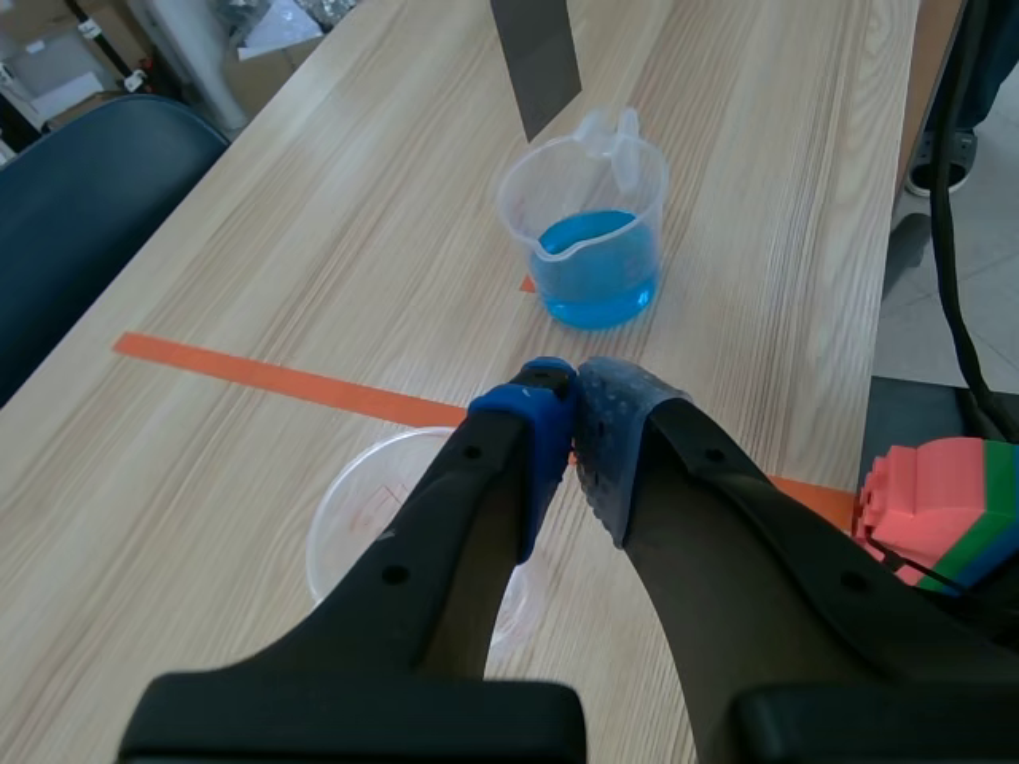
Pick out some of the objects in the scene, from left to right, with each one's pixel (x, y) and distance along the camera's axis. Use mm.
dark blue chair: [78, 202]; 599 mm
cardboard box: [253, 81]; 2071 mm
clear plastic cup: [360, 503]; 276 mm
clear plastic cup: [585, 206]; 400 mm
orange tape strip: [836, 506]; 295 mm

